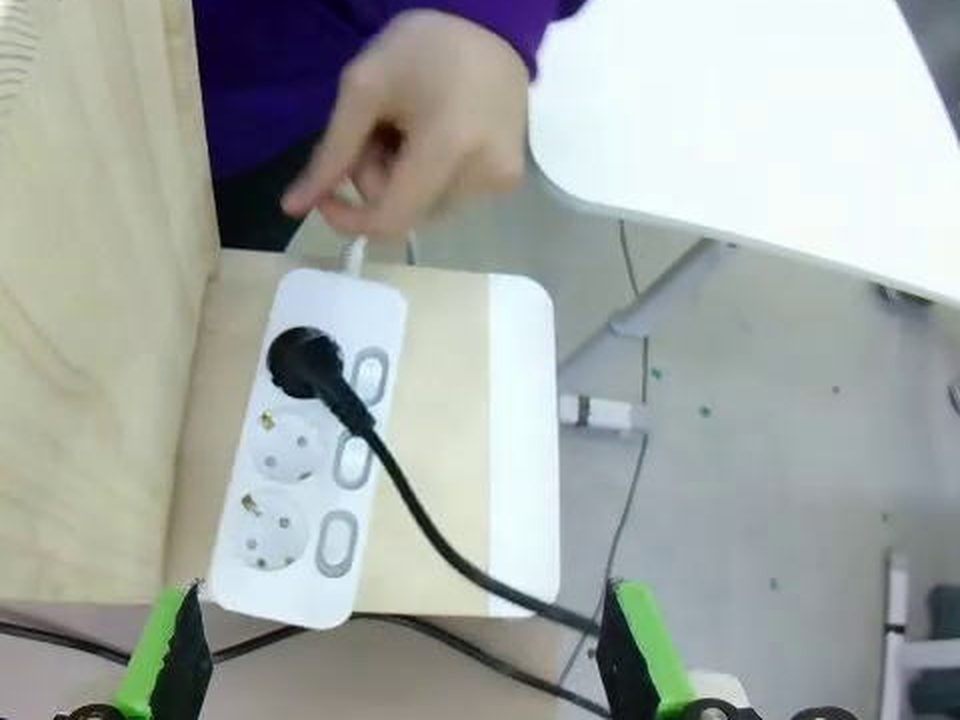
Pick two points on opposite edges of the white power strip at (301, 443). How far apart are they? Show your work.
Actual size: about 6.2 cm
Edge pixels: (243, 431), (374, 460)
Size in pixels = sqrt((374 - 243)^2 + (460 - 431)^2) = 134 px
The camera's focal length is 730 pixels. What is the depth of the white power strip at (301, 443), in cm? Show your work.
Depth = focal length * actual size / size in pixels = 730 * 6.2 / 134 = 33.8 cm
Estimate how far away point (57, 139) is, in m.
0.14
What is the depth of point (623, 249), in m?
1.62
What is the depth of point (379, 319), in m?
0.37
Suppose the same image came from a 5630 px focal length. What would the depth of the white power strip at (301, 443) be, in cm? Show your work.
Depth = focal length * actual size / size in pixels = 5630 * 6.2 / 134 = 260.5 cm
